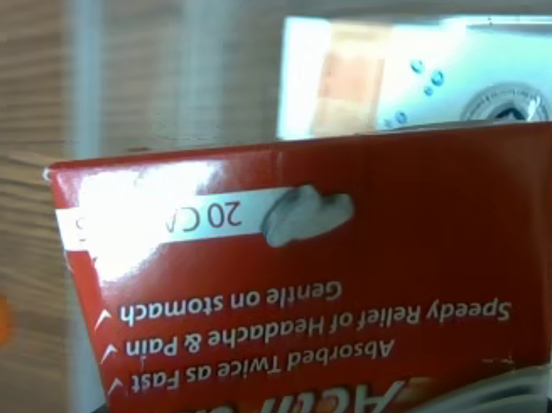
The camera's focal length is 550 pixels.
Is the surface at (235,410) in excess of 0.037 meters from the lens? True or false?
true
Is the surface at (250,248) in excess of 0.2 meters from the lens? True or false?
false
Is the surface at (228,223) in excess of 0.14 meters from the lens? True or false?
false
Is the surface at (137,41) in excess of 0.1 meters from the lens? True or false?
true
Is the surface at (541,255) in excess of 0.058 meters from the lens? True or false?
true
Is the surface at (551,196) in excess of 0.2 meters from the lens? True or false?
false
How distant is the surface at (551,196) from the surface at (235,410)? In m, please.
0.054
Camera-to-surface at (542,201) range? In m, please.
0.073
